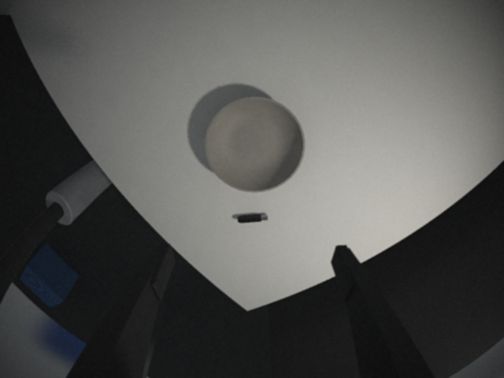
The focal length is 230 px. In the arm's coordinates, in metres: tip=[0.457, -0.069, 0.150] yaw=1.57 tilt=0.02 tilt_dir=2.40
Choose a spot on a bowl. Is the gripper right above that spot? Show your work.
Bowl: pixel (254, 144)
Going straight down, the gripper lands at: (252, 137)
Error right in the picture ≈ 0.004 m
Error up in the picture ≈ -0.010 m
Picture right, in the arm's axes = (cos(yaw), sin(yaw)) = (cos(1.57), sin(1.57)) = (0.001, 1.000)
Picture up, in the arm's axes = (-sin(yaw), cos(yaw)) = (-1.000, 0.001)
Move = error right * picture right + error up * picture up = 0.004 * (0.001, 1.000) + (-0.010) * (-1.000, 0.001) = (0.010, 0.004) m
Goal = tip + move = (0.457, -0.069) + (0.010, 0.004) = (0.467, -0.065) m
Length of the move = sqrt(0.010^2 + 0.004^2) = 0.011 m
Lined up (within 0.02 m)? 0.011 < 0.02, so yes
